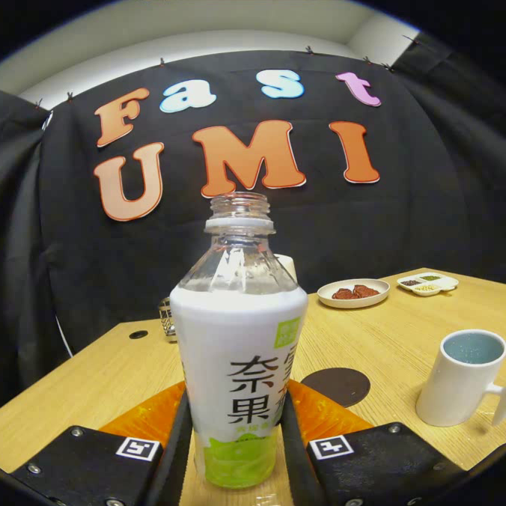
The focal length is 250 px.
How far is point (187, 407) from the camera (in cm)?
10.9
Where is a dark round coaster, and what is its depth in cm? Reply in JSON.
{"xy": [341, 382], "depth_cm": 26.2}
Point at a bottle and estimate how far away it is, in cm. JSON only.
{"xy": [239, 299], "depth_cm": 8.4}
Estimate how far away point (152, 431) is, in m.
0.081
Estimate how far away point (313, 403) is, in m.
0.104
